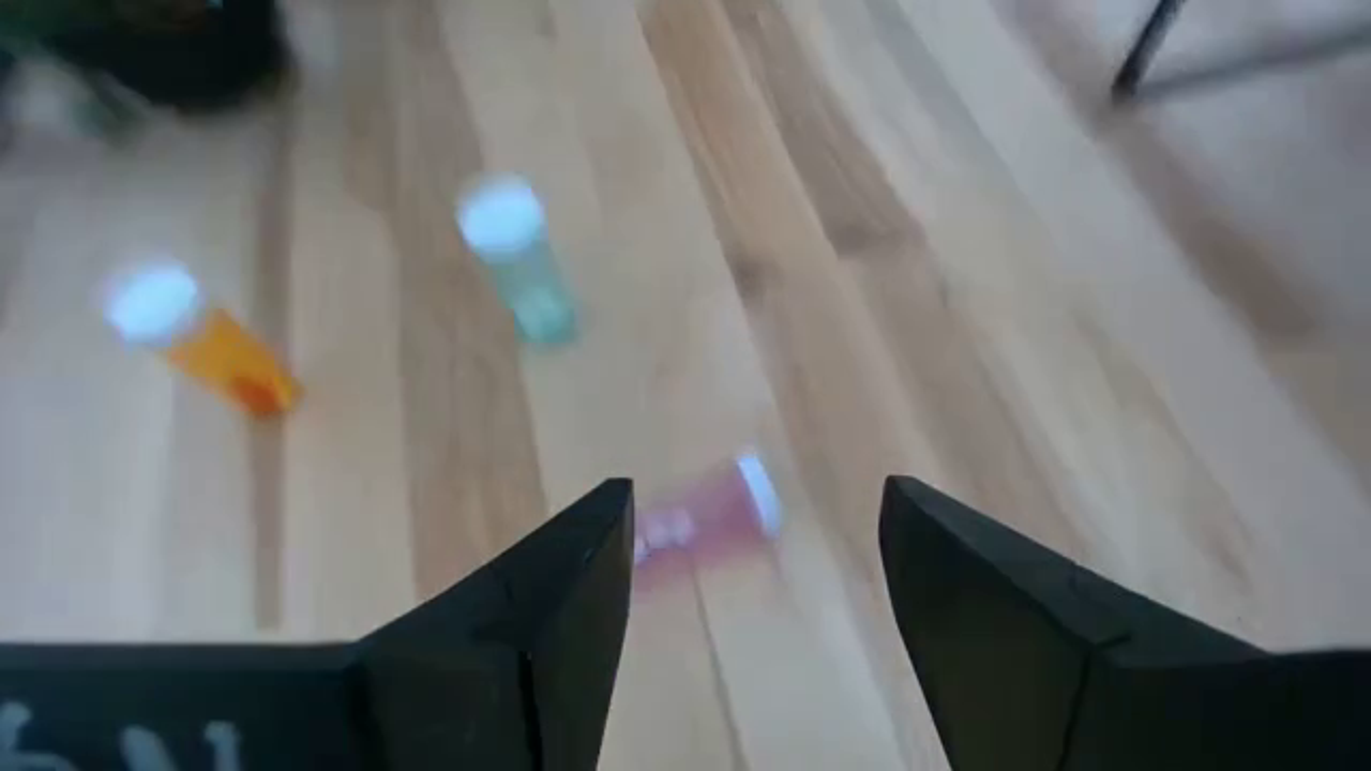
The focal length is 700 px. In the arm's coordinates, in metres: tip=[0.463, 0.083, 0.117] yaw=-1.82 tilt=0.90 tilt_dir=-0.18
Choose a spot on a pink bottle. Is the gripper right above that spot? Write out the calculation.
Pink bottle: pixel (707, 515)
Spot straight below the gripper: (767, 650)
Error right in the image: about -0.018 m
Error up in the image: about 0.043 m
Image right, in the arm's axes = (cos(yaw), sin(yaw)) = (cos(-1.82), sin(-1.82)) = (-0.247, -0.969)
Image up, in the arm's axes = (-sin(yaw), cos(yaw)) = (0.969, -0.247)
Move = error right * image right + error up * image up = -0.018 * (-0.247, -0.969) + 0.043 * (0.969, -0.247) = (0.046, 0.007) m
Target = tip + move = (0.463, 0.083) + (0.046, 0.007) = (0.509, 0.090) m
Length of the move = sqrt(0.046^2 + 0.007^2) = 0.047 m
Lined up (within 0.02 m)? 0.047 >= 0.02, so no
